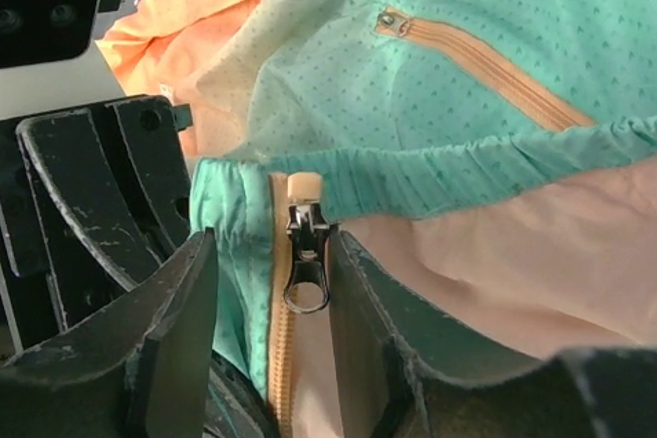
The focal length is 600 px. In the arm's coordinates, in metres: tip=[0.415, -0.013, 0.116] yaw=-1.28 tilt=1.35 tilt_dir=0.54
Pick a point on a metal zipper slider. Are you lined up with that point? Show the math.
Metal zipper slider: pixel (307, 229)
Spot straight below the gripper: (283, 245)
Error right in the picture ~ 0.009 m
Error up in the picture ~ 0.002 m
Picture right, in the arm's axes = (cos(yaw), sin(yaw)) = (cos(-1.28), sin(-1.28)) = (0.287, -0.958)
Picture up, in the arm's axes = (-sin(yaw), cos(yaw)) = (0.958, 0.287)
Move = error right * picture right + error up * picture up = 0.009 * (0.287, -0.958) + 0.002 * (0.958, 0.287) = (0.004, -0.008) m
Target = tip + move = (0.415, -0.013) + (0.004, -0.008) = (0.419, -0.021) m
Distance to move = sqrt(0.004**2 + (-0.008)**2) = 0.009 m
Lined up (within 0.02 m)? 0.009 < 0.02, so yes
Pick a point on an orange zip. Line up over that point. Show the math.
Orange zip: pixel (473, 55)
Spot straight below the gripper: (283, 245)
Error right in the picture ~ 0.011 m
Error up in the picture ~ 0.090 m
Picture right, in the arm's axes = (cos(yaw), sin(yaw)) = (cos(-1.28), sin(-1.28)) = (0.287, -0.958)
Picture up, in the arm's axes = (-sin(yaw), cos(yaw)) = (0.958, 0.287)
Move = error right * picture right + error up * picture up = 0.011 * (0.287, -0.958) + 0.090 * (0.958, 0.287) = (0.089, 0.015) m
Target = tip + move = (0.415, -0.013) + (0.089, 0.015) = (0.504, 0.002) m
Distance to move = sqrt(0.089**2 + 0.015**2) = 0.090 m
Lined up before the move (within 0.02 m)? 0.090 >= 0.02, so no
